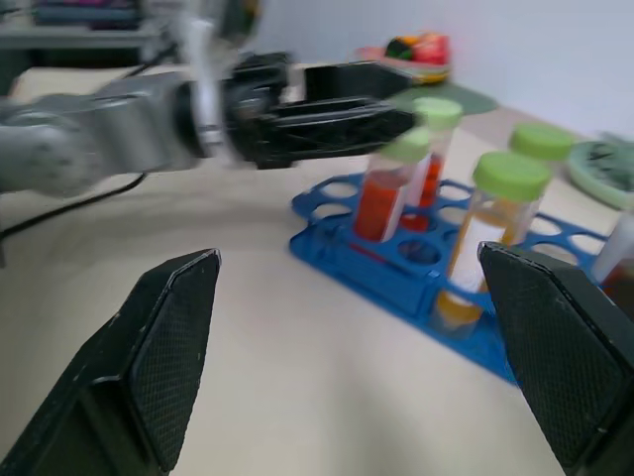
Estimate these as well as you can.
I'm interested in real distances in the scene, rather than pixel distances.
- How far apart, point to point, are the point at <397, 81> and the point at <348, 232>? Reply in plain English.
- The distance separating the point at <397, 81> and the point at <348, 232> is roughly 4.2 inches.
- How far apart, point to point, are the point at <444, 210> and the point at <598, 209>? Reply in plain English.
- The distance separating the point at <444, 210> and the point at <598, 209> is roughly 8.6 inches.
- How far apart, point to point, are the point at <313, 292> and the point at <586, 159>? Reply in plain English.
- The distance separating the point at <313, 292> and the point at <586, 159> is roughly 16.6 inches.
- The point at <397, 81> — depth? Reply in plain English.
- From the lens, the point at <397, 81> is about 9.8 inches away.
- is the point at <348, 232> closer than 20 inches to the camera
- Yes
- Range to the point at <313, 292>? Reply in plain English.
- The image puts the point at <313, 292> at a depth of 11.1 inches.
- For this image, determine the depth of the point at <586, 159>. Reply in plain English.
- The point at <586, 159> appears at a camera distance of 19.1 inches.
